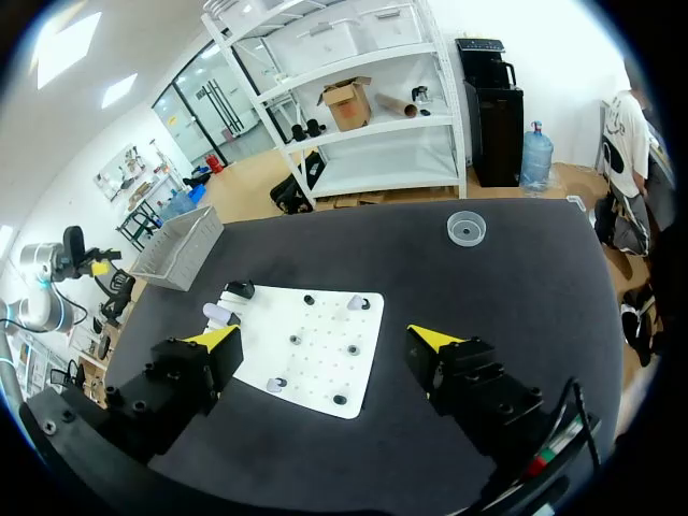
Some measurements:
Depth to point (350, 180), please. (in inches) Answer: The depth is 64.0 inches.
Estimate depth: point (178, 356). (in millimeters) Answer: Approximately 62 millimeters.
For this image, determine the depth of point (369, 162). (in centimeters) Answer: Approximately 168.0 centimeters.
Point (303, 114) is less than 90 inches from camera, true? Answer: yes
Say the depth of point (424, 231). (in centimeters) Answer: 32.9 centimeters or so.
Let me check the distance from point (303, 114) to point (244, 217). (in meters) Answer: Looks like 1.178 meters.
